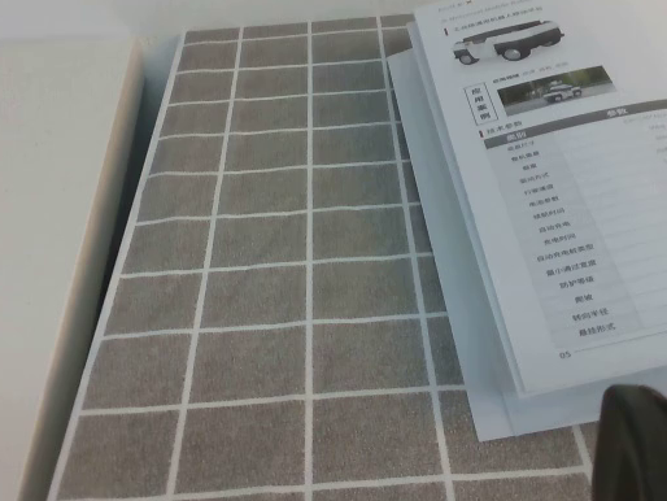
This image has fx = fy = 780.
- viewer distance to the spot at pixel (567, 258): 314 millimeters
- straight-line distance the spot at pixel (406, 72) to the spot at pixel (456, 260): 188 millimeters
- the spot at pixel (632, 264) depth value: 306 millimeters
- the spot at pixel (631, 183) depth: 336 millimeters
